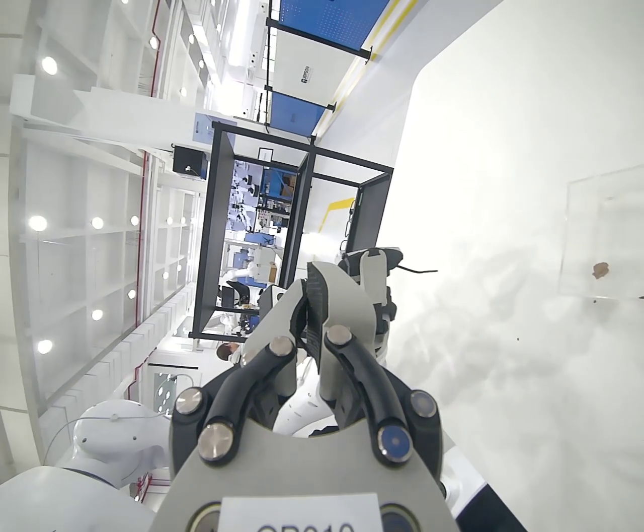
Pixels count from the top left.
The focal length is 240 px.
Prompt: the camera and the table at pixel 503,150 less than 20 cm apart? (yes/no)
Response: no

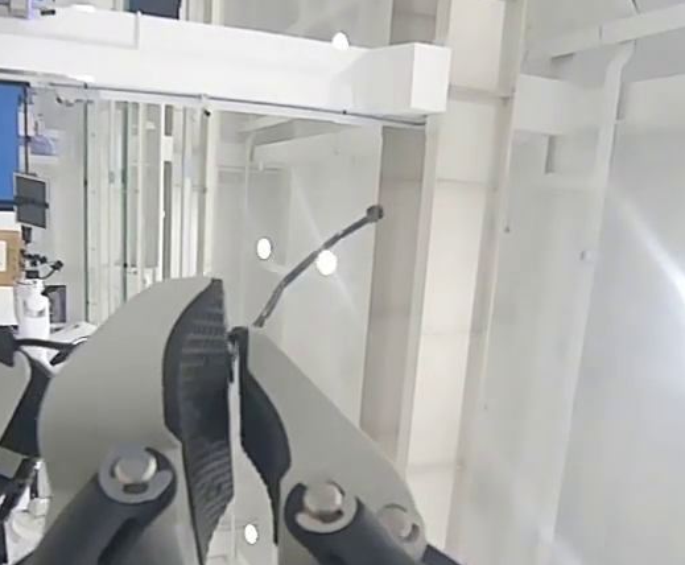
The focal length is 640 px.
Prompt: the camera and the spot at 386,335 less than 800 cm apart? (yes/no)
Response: yes

